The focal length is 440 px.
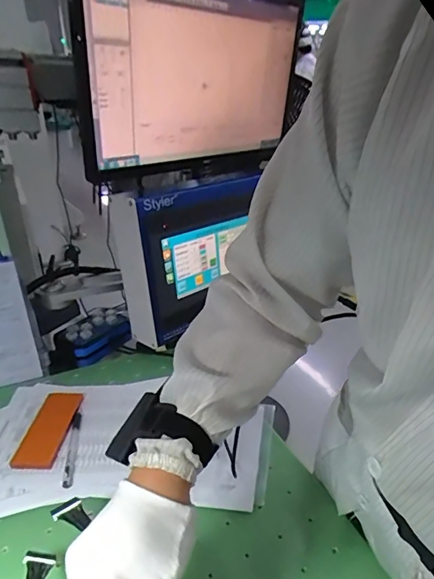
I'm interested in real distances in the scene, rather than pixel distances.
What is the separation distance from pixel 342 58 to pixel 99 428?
61.6 centimetres

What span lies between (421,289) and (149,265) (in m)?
0.558

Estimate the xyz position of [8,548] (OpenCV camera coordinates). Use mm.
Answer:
(-251, 315, 529)

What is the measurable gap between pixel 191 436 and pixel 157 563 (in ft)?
0.324

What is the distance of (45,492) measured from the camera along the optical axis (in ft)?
1.925

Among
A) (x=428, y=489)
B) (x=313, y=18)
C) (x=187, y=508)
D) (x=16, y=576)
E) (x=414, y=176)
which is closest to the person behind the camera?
(x=414, y=176)

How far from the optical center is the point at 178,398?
371mm

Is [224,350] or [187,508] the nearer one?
[187,508]

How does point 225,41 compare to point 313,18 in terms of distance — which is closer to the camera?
point 225,41

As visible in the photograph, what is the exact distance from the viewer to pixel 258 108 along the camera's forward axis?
2.758 feet

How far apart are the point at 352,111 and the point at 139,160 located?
19.57 inches

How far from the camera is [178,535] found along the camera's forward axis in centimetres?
31.3

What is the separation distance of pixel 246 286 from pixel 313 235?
96 mm

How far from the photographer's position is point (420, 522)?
12.14 inches

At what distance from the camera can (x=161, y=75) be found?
0.683 metres

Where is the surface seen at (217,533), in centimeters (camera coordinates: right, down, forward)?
(0.1, 31.4, 53.8)

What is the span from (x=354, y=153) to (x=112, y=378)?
65.9 centimetres

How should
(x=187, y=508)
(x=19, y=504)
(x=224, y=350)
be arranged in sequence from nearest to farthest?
(x=187, y=508) < (x=224, y=350) < (x=19, y=504)

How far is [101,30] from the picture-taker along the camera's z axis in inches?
23.60

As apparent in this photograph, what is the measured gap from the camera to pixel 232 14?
744mm

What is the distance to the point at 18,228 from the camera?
1070 millimetres

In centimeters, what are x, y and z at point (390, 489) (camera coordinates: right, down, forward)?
(14.4, 16.6, 33.7)

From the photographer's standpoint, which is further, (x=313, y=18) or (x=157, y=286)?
(x=313, y=18)
